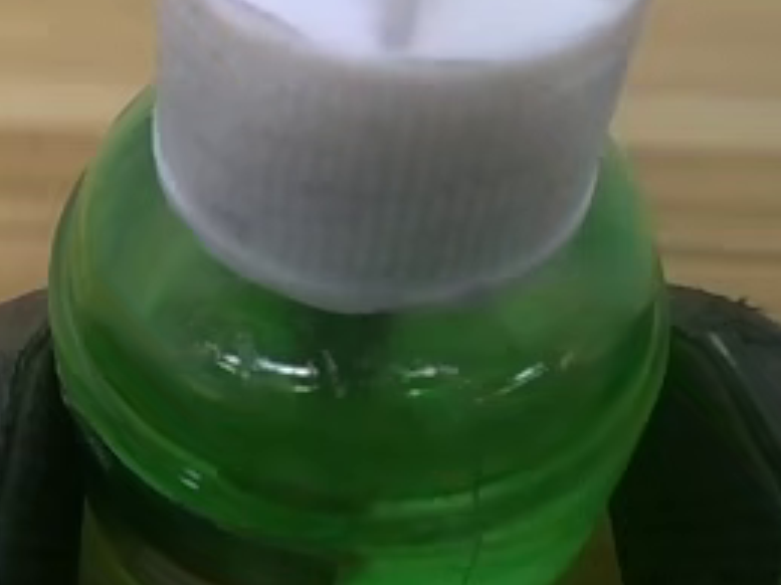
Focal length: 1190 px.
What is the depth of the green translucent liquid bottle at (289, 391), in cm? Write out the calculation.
Actual span ≈ 3.5 cm
Endpoints: (58, 366), (640, 431)
Span in the image = sqrt((640 - 58)^2 + (431 - 366)^2) = 586 px
Depth = focal length * actual span / span in the image = 1190 * 3.5 / 586 = 7.1 cm
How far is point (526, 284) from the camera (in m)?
0.065
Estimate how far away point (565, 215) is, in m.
0.062
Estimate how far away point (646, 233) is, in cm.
7.5
